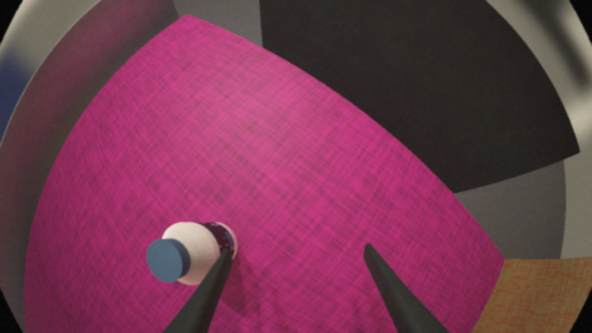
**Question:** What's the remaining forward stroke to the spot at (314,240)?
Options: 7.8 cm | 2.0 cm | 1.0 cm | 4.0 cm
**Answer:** 7.8 cm

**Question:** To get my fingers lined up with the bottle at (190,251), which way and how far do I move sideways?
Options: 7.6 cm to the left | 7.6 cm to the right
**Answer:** 7.6 cm to the left

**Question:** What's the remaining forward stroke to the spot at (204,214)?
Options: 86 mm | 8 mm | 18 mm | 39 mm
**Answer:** 86 mm

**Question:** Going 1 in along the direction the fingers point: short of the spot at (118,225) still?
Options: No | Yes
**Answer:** Yes

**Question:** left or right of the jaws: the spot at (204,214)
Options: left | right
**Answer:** left

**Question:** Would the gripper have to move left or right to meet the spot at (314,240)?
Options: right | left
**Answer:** right

